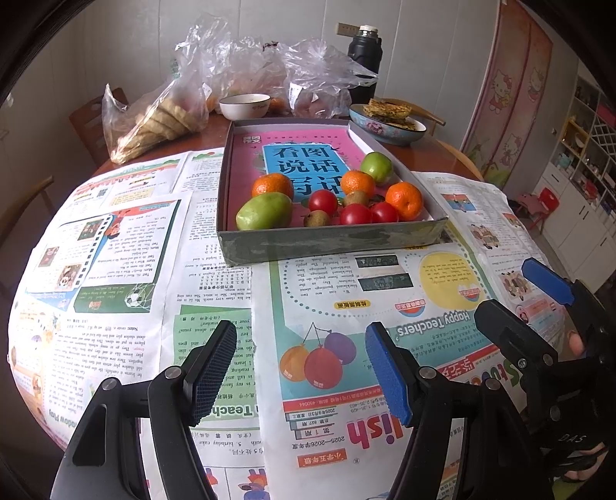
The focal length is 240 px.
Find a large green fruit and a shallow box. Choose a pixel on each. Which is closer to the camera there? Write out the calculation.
Large green fruit: pixel (268, 210), depth ≈ 18.1 cm
Shallow box: pixel (246, 153), depth ≈ 32.1 cm
Compare the depths: 18.1 < 32.1
Answer: large green fruit
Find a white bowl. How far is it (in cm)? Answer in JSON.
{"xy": [246, 106], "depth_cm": 39.2}
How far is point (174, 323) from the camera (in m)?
0.16
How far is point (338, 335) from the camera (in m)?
0.17
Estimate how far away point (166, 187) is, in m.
0.28
